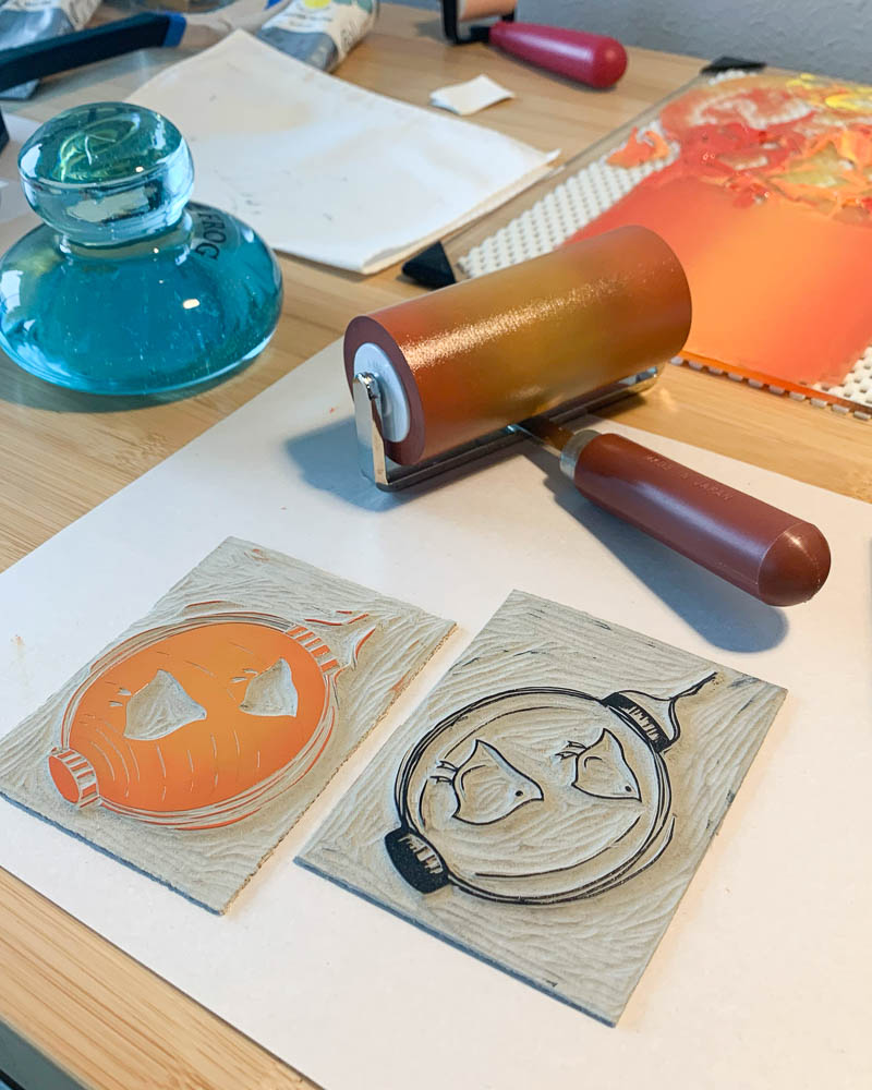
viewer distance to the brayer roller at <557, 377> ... 19.9 inches.
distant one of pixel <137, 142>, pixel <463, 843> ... Pixel <137, 142>.
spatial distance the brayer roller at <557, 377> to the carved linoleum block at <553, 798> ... 6.1 inches.
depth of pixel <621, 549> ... 19.2 inches.
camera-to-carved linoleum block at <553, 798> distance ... 16.1 inches.
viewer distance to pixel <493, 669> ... 17.4 inches.
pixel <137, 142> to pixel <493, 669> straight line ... 8.5 inches.
